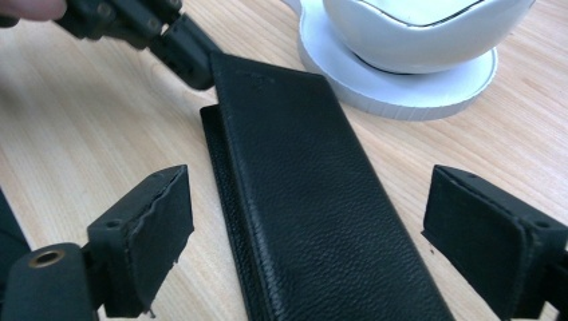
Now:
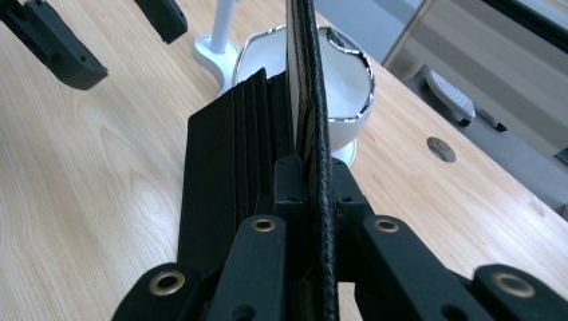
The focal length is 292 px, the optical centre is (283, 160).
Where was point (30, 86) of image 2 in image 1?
[99, 63]
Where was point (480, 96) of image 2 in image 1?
out of view
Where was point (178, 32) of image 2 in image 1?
out of view
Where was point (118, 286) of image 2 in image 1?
hidden
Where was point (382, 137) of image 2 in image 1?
[520, 27]
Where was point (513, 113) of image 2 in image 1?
out of view
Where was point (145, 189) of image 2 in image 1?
hidden
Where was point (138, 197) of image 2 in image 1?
hidden
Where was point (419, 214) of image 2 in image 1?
out of view
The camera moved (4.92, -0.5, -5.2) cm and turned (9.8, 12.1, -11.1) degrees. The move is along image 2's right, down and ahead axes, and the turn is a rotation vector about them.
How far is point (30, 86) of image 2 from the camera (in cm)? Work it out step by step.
Match in image 1: (99, 63)
Lens distortion: small
With the camera's turn undone = (99, 63) rotated by (-9.8, -12.1, 11.1) degrees = (34, 62)
Disparity in y = 62 - 86 = -24 px
Pixels from centre = 62 - 160 = -98 px
Depth = (focal length × move down - pixels from centre × move ahead) / disparity = (292 × (-0.5) - (-98) × (-5.2)) / (-24) = (-146 - 509.6) / (-24) = -655.6 / (-24) = 27.3 cm
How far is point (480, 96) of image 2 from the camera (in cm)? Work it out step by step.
Match in image 1: out of view, so can't triangulate
Estimated depth ≈ 121.5 cm
